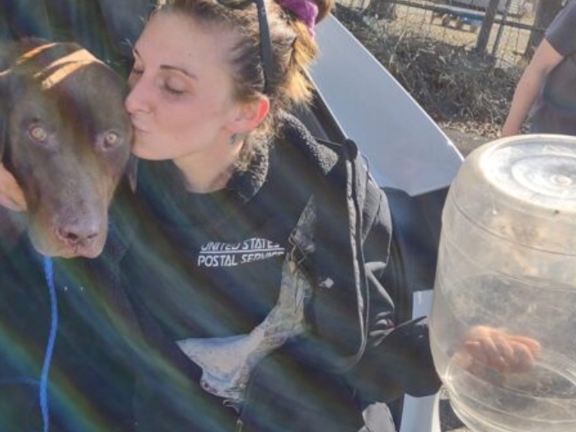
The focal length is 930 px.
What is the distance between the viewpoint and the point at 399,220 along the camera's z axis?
2551 millimetres

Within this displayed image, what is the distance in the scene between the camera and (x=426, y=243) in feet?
8.42

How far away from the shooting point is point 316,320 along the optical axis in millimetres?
2140

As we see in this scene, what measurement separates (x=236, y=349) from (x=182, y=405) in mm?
184

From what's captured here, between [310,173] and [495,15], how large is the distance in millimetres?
12165

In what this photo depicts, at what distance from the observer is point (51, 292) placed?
83.2 inches

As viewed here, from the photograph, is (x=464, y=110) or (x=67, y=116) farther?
(x=464, y=110)

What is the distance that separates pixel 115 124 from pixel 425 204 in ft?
3.55

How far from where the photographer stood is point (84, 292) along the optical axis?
89.2 inches

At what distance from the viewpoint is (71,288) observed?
7.60 ft

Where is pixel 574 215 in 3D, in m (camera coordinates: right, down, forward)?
(0.52, 0.00, 1.73)

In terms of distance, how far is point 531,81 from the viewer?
491cm

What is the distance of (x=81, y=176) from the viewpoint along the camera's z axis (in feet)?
5.72

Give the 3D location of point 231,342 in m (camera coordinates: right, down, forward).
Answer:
(-0.13, 0.29, 2.13)

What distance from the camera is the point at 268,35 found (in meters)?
1.98

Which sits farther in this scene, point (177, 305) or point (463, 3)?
point (463, 3)

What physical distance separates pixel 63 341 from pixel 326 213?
0.87 m

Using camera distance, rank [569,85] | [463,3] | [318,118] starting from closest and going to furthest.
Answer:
[318,118]
[569,85]
[463,3]

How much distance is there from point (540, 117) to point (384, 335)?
311 cm

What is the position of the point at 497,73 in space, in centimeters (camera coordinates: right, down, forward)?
(287, -195, 1302)

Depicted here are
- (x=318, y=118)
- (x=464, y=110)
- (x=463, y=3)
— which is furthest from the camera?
(x=463, y=3)

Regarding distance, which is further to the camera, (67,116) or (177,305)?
(177,305)

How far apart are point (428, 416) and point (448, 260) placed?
816 mm
